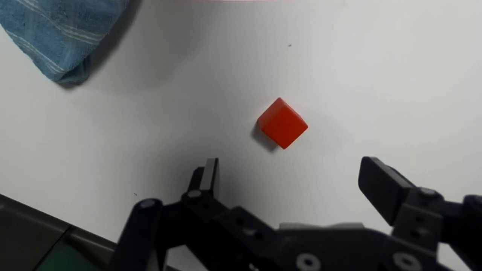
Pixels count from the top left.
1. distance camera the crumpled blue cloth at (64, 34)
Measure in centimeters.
31.3 cm
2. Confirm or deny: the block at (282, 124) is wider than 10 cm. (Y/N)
N
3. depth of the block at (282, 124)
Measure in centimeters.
36.6 cm
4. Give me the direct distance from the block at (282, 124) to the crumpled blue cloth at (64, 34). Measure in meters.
0.300 m
